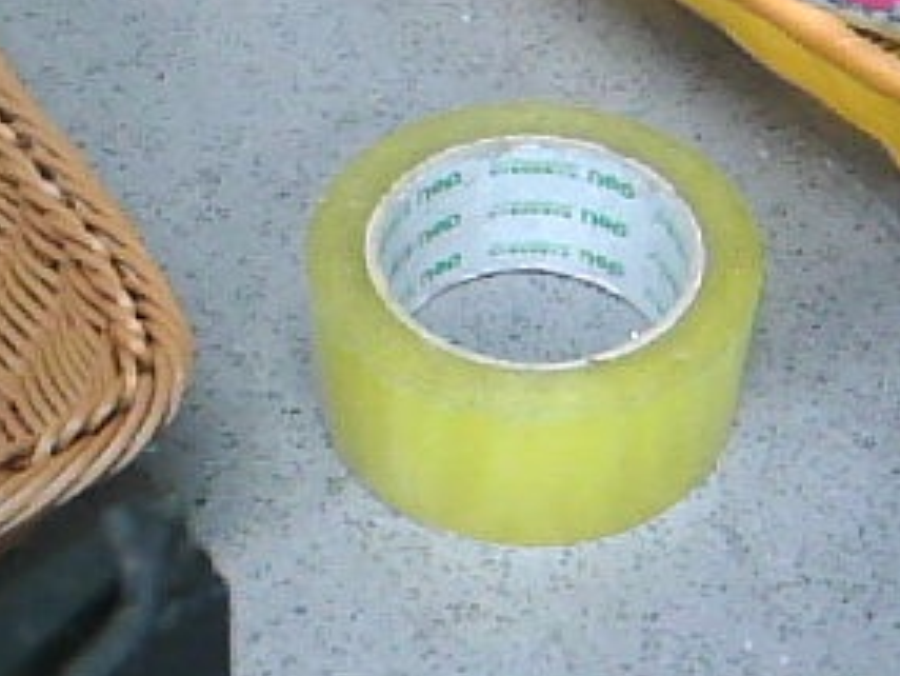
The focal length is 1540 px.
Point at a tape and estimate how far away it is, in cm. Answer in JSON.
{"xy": [525, 453], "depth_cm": 34.7}
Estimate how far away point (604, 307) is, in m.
0.432
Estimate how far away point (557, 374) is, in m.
0.348
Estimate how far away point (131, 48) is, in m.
0.489
